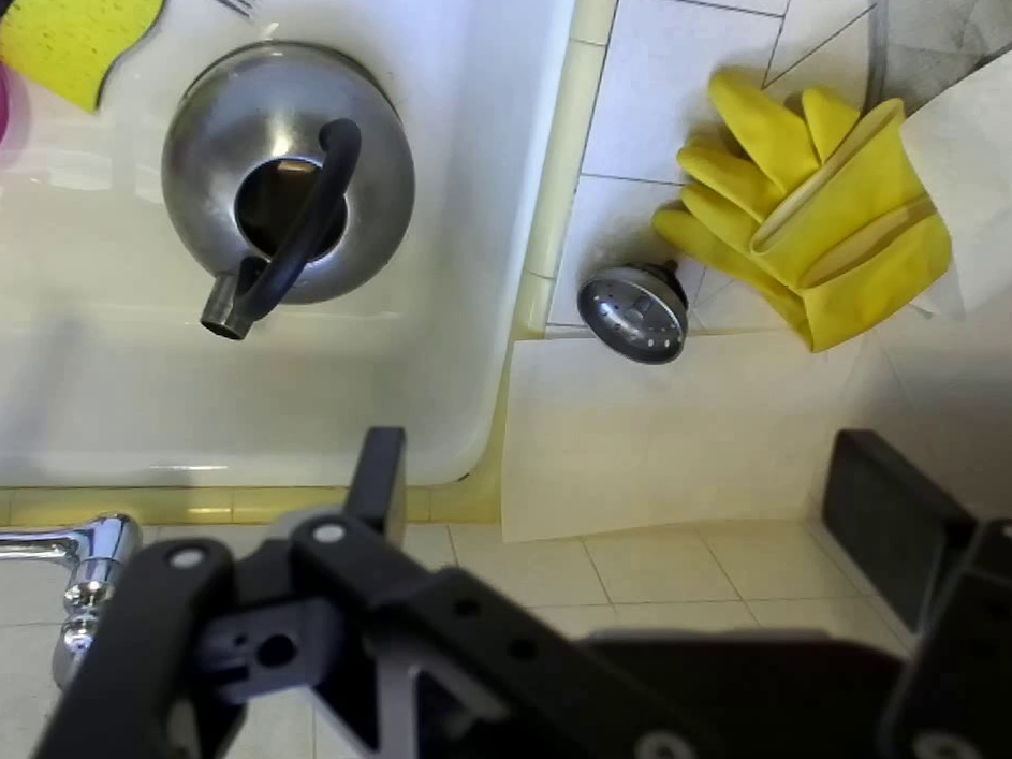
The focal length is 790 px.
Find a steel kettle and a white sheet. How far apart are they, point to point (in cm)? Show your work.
Steel kettle: at (234, 137), depth ≈ 53.8 cm
White sheet: at (653, 449), depth ≈ 63.9 cm
Gap across the image ≈ 38.2 cm
Depth gap = 63.9 - 53.8 = 10.1 cm
Straight-line distance = sqrt(gap across the image^2 + depth gap^2) = sqrt(38.2^2 + 10.1^2) = 39.5 cm
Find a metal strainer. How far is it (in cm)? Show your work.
Location: (631, 319)
Edge pixels: (580, 314), (686, 314)
Size in pixels = 686 - 580 = 106 px
Actual size ≈ 7.4 cm
Distance from the camera = focal length * actual size / size in pixels = 790 * 7.4 / 106 = 55.2 cm
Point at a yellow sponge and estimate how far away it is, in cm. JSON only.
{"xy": [85, 30], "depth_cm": 55.4}
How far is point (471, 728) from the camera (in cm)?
8.3
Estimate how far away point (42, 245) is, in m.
0.63
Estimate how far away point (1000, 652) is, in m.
0.08
